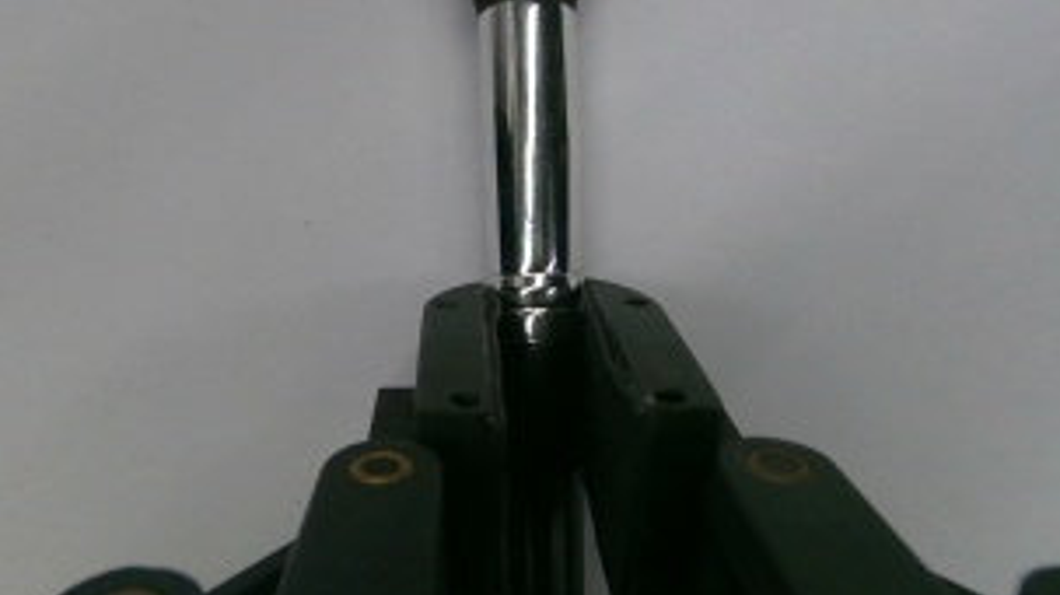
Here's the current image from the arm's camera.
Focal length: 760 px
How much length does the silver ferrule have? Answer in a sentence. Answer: That's around 34 millimeters.
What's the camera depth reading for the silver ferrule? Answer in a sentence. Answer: It's about 90 millimeters away.
